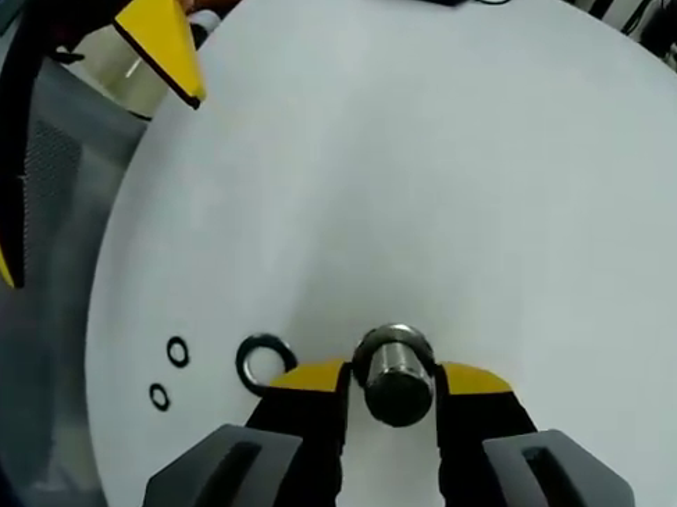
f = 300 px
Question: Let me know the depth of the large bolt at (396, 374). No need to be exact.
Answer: Its depth is about 3 in.

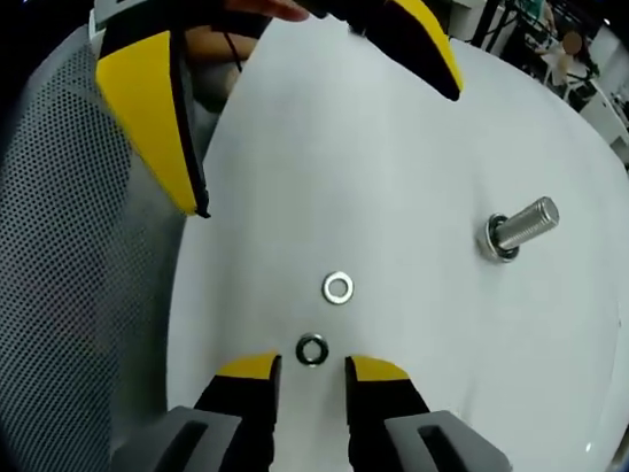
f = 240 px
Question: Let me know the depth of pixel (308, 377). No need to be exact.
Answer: Its depth is about 5 in.

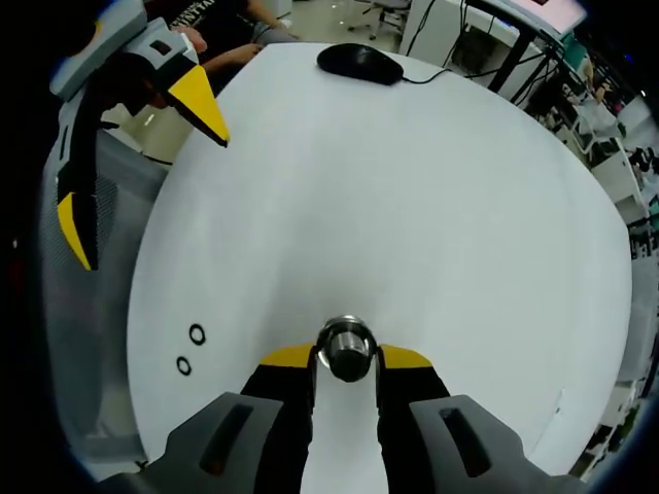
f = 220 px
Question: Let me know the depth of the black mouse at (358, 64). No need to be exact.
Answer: Its depth is about 7 in.

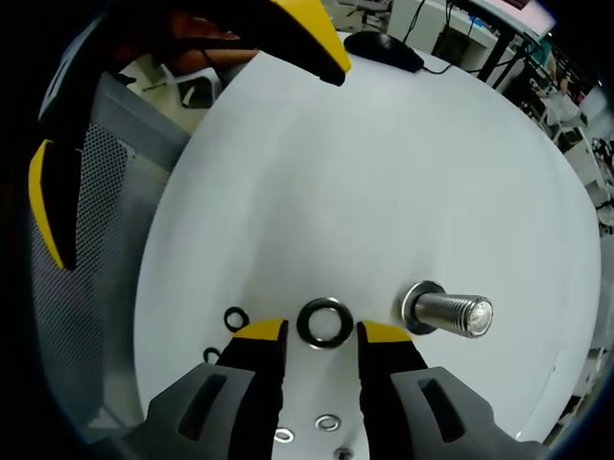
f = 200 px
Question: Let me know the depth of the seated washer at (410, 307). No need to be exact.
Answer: Its depth is about 4 in.

